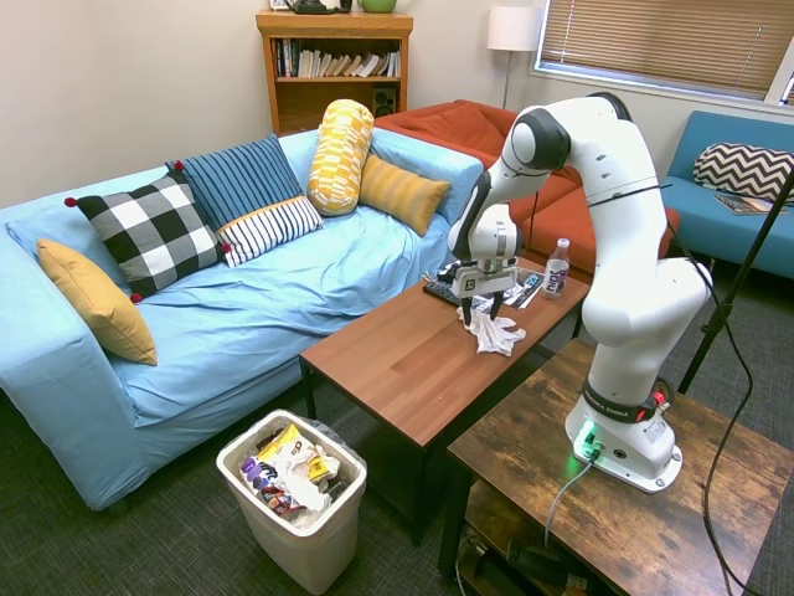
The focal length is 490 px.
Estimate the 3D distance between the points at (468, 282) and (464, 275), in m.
0.029
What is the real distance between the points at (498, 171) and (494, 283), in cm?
39.8
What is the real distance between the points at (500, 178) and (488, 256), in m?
0.224
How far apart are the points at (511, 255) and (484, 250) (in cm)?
7.4
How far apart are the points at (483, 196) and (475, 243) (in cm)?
14.1
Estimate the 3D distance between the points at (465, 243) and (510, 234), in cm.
11.5
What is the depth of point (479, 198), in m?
1.085
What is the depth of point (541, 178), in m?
1.007
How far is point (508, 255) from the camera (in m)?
1.212
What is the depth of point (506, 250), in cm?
120.0
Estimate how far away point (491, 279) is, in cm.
136.2
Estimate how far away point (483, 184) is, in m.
1.072
